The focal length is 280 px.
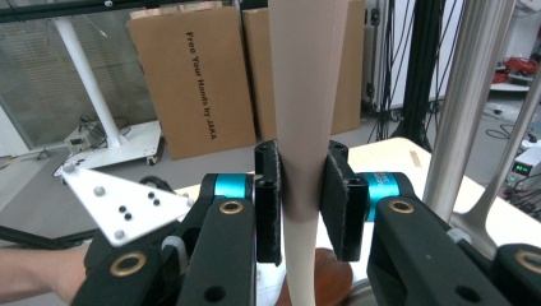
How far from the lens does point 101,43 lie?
2.227 m

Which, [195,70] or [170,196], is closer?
[170,196]

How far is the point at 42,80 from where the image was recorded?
7.252 feet

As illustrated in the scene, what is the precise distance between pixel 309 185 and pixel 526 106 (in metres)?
0.170

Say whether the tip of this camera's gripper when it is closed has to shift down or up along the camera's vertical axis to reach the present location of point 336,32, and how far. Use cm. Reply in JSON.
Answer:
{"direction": "up", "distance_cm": 3.6}

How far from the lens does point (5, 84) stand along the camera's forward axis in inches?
85.39

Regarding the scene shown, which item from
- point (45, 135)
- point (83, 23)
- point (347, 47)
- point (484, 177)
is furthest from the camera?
point (45, 135)

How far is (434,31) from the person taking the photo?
113.8 cm

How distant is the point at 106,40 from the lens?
2222 millimetres

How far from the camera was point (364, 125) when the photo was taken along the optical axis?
2.160 metres

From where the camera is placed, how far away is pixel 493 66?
0.435ft

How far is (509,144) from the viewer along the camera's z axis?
18.6cm

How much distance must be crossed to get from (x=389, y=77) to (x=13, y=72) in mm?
2704

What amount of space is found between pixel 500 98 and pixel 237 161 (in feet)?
7.235

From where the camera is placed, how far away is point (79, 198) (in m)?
0.184

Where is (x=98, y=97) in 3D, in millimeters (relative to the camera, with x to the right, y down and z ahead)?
(-1201, -382, 1925)

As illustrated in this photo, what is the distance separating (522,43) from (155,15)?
2855 mm

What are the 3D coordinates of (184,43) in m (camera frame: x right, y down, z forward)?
(-0.512, -0.642, 1.638)

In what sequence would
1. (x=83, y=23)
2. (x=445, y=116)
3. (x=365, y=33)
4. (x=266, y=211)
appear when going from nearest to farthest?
(x=266, y=211), (x=445, y=116), (x=365, y=33), (x=83, y=23)

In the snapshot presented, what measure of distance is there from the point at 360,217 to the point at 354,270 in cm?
31.3

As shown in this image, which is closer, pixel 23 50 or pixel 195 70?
pixel 195 70

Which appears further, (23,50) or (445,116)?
(23,50)

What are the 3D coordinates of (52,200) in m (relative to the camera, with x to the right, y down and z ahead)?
(-1.355, 0.303, 1.711)

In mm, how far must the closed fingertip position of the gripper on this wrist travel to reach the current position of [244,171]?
1646

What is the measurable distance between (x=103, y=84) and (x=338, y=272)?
2640 millimetres

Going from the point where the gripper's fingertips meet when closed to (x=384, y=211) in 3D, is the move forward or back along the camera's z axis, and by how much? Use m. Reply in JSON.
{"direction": "back", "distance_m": 0.044}

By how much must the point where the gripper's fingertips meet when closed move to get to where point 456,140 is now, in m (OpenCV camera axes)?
(0.093, -0.013, 0.038)
